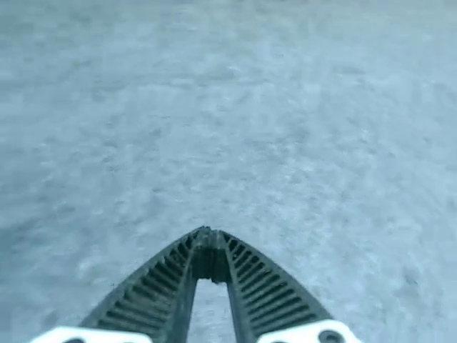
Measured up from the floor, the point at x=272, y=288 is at 12.9 cm.
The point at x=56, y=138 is 0.0 cm above the floor.
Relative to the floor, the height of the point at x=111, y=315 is 12.6 cm.
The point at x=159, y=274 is 11.7 cm above the floor.
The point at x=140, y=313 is 12.7 cm above the floor.
